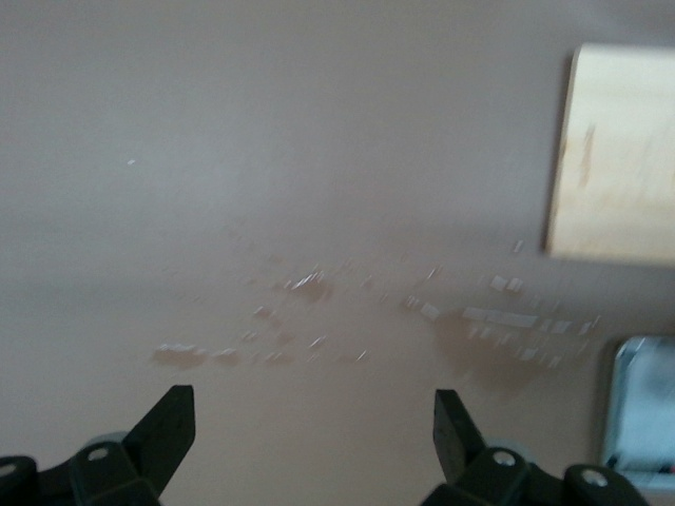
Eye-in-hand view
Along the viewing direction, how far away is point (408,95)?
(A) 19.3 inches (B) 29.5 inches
(A) 19.3 inches
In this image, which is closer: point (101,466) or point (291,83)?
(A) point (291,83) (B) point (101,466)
(B) point (101,466)
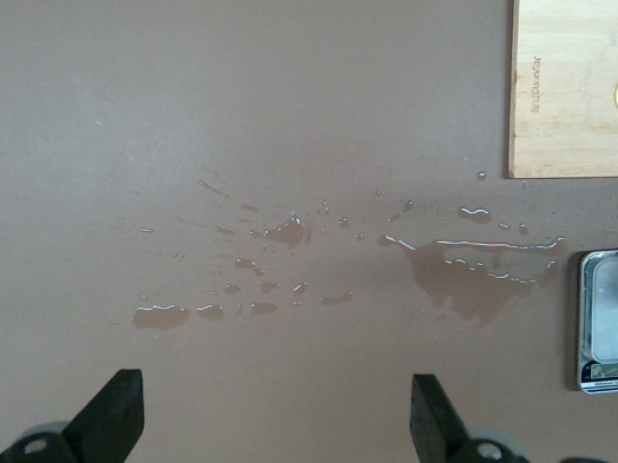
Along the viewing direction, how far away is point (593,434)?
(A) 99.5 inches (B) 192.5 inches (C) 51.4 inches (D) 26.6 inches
(D) 26.6 inches
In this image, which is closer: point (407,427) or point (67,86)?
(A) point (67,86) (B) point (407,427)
(A) point (67,86)
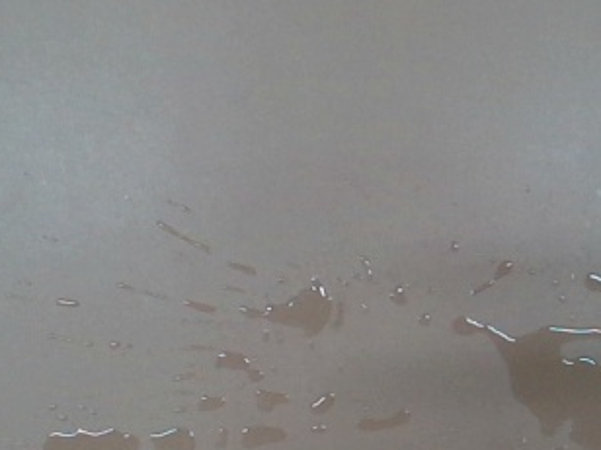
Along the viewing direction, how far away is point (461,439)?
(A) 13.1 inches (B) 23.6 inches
(B) 23.6 inches
